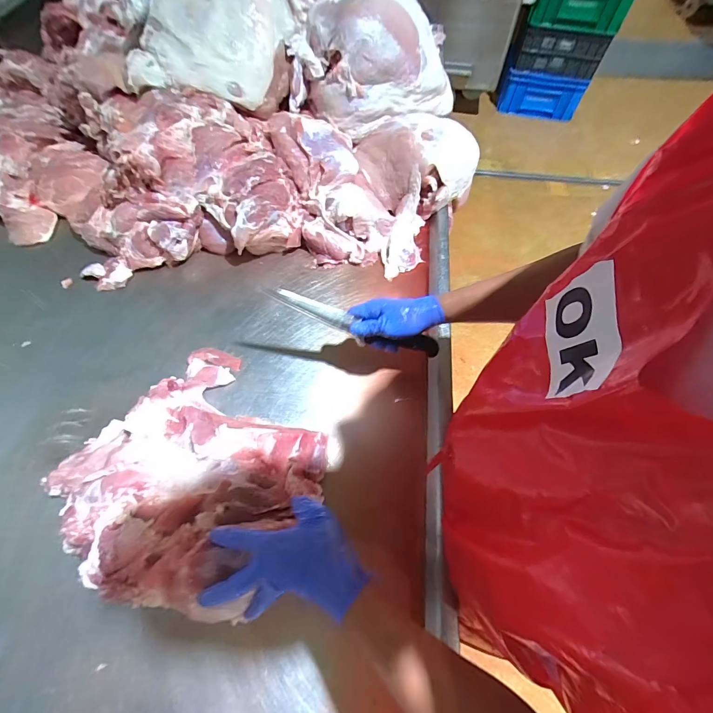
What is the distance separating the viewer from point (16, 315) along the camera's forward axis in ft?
2.217

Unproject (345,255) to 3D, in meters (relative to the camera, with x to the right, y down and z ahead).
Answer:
(-0.024, -0.215, 0.761)

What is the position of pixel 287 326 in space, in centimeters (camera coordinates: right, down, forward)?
(-13.2, -5.7, 68.9)

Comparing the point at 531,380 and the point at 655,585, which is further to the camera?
the point at 531,380

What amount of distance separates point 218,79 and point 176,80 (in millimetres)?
85

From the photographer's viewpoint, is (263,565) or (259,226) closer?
(263,565)

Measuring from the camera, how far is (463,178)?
80.0 cm

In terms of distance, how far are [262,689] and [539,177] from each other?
9.514 ft

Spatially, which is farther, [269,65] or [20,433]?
[269,65]

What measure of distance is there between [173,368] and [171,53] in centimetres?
62.0

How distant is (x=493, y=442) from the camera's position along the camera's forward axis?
1.054ft

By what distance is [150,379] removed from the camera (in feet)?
2.050

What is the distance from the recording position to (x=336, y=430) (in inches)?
23.57

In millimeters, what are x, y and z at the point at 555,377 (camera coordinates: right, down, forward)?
(139, 15, 251)

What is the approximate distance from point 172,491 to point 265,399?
202mm

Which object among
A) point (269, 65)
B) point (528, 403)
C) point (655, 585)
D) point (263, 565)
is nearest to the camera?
point (655, 585)

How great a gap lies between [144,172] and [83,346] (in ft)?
1.109

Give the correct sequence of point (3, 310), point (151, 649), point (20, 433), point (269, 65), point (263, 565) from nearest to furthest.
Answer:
1. point (263, 565)
2. point (151, 649)
3. point (20, 433)
4. point (3, 310)
5. point (269, 65)

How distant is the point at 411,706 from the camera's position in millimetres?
276

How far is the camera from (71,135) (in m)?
0.874

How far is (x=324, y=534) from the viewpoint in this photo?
0.361m

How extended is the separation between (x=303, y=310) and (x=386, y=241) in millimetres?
331

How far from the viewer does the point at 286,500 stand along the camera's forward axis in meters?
0.472
